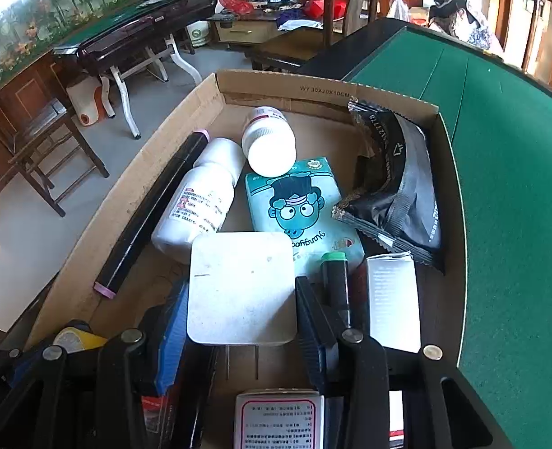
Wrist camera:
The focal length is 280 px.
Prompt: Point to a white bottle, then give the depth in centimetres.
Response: column 194, row 198, 15 cm

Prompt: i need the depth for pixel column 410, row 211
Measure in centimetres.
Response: approx. 14 cm

